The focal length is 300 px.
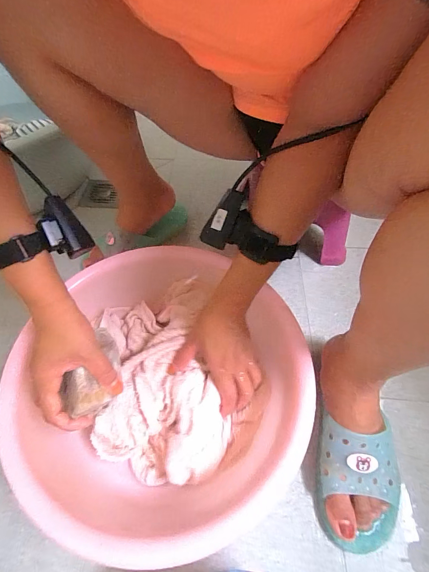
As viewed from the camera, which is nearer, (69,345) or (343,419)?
(69,345)

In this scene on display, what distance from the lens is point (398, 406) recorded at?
1.575 feet

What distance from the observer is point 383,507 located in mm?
386

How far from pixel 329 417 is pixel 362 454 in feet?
0.161

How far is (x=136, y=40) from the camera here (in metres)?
0.253

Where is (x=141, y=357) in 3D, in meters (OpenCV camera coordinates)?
(-0.102, 0.096, 0.414)

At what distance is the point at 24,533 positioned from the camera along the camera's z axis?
37.3 centimetres

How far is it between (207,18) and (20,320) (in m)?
0.534

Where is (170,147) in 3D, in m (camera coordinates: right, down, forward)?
(-0.122, -0.379, 0.802)

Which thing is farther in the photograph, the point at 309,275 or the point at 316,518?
the point at 309,275

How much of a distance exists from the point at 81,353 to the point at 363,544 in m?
0.384

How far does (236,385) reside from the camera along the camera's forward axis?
40.5cm

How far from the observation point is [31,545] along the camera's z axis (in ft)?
1.203

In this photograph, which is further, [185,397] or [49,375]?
[185,397]

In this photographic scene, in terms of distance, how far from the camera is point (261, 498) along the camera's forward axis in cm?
30.6

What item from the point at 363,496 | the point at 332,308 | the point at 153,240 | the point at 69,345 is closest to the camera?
the point at 69,345

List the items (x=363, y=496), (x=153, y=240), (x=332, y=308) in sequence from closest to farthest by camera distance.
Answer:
(x=363, y=496)
(x=332, y=308)
(x=153, y=240)

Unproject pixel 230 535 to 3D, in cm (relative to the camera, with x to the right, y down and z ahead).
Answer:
(1.3, 22.7, 29.3)

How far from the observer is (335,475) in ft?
1.270

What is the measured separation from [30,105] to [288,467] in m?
0.850

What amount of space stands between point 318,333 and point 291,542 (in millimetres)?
279

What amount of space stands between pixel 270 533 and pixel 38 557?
276 mm

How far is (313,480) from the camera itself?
410 millimetres
